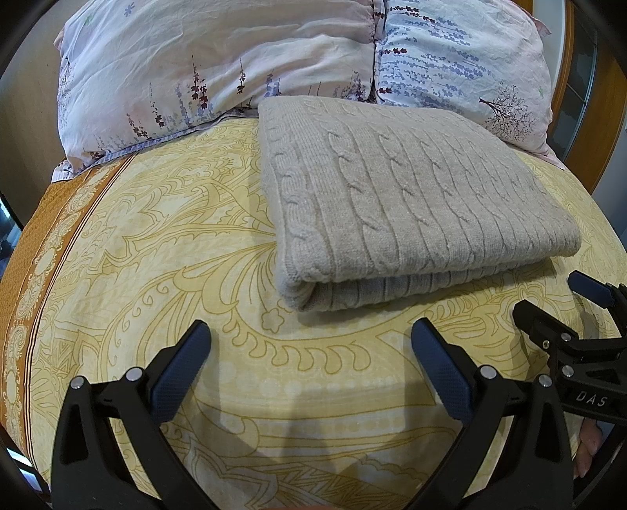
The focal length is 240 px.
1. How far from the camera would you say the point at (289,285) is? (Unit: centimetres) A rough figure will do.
9 centimetres
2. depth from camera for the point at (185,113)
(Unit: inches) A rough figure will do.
9 inches
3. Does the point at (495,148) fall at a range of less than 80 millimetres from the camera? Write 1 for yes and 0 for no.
0
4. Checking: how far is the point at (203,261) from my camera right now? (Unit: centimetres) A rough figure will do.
13 centimetres
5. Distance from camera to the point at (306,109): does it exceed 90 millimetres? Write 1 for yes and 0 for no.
1
